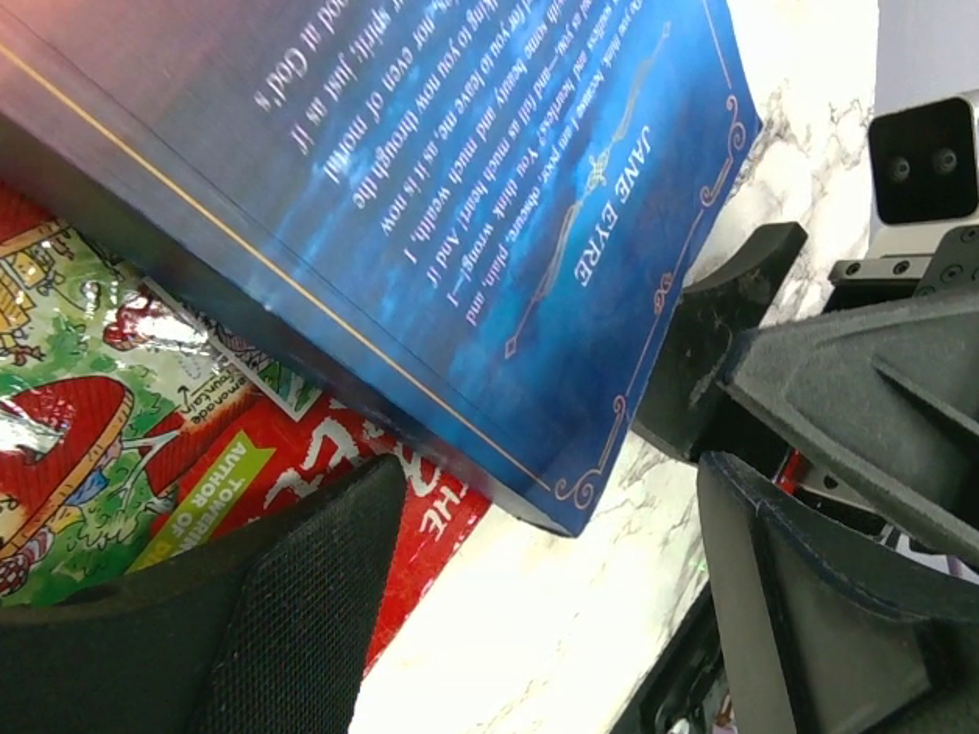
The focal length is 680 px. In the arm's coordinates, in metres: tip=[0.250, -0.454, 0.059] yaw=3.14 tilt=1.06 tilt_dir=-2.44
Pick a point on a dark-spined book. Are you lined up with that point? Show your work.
Dark-spined book: at (412, 179)
Going straight down, the gripper lands at: (536, 463)
Error right in the image: about -0.033 m
Error up in the image: about 0.060 m
Image right, in the arm's axes = (cos(yaw), sin(yaw)) = (cos(3.14), sin(3.14)) = (-1.000, 0.002)
Image up, in the arm's axes = (-sin(yaw), cos(yaw)) = (-0.002, -1.000)
Move = error right * image right + error up * image up = -0.033 * (-1.000, 0.002) + 0.060 * (-0.002, -1.000) = (0.033, -0.060) m
New position = tip + move = (0.250, -0.454) + (0.033, -0.060) = (0.283, -0.514) m
Length of the move = sqrt(0.033^2 + (-0.060)^2) = 0.068 m
Lined up (within 0.02 m)? 0.068 >= 0.02, so no
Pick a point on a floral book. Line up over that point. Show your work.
Floral book: at (119, 435)
Going straight down, the gripper lands at: (536, 463)
Error right in the image: about -0.071 m
Error up in the image: about 0.022 m
Image right, in the arm's axes = (cos(yaw), sin(yaw)) = (cos(3.14), sin(3.14)) = (-1.000, 0.002)
Image up, in the arm's axes = (-sin(yaw), cos(yaw)) = (-0.002, -1.000)
Move = error right * image right + error up * image up = -0.071 * (-1.000, 0.002) + 0.022 * (-0.002, -1.000) = (0.071, -0.022) m
New position = tip + move = (0.250, -0.454) + (0.071, -0.022) = (0.321, -0.476) m
Length of the move = sqrt(0.071^2 + (-0.022)^2) = 0.074 m
Lined up to begin with (within 0.02 m)? 0.074 >= 0.02, so no
